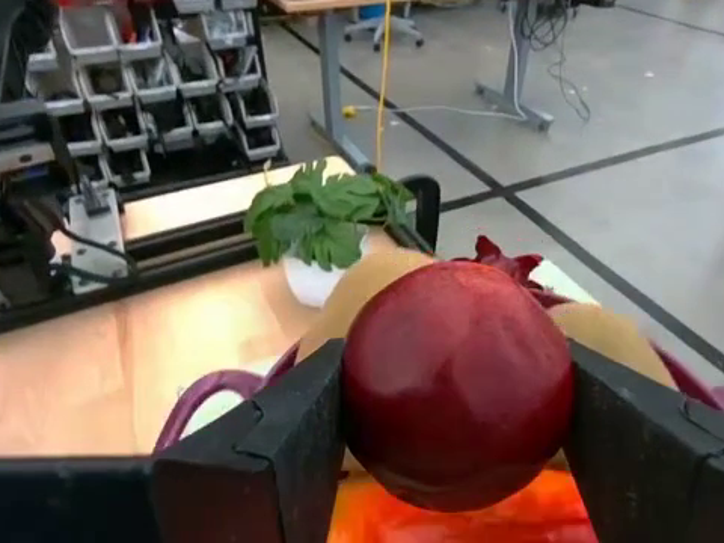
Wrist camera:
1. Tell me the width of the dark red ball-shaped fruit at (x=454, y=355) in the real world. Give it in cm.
4.2 cm.
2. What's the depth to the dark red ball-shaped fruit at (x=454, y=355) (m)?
0.083 m.
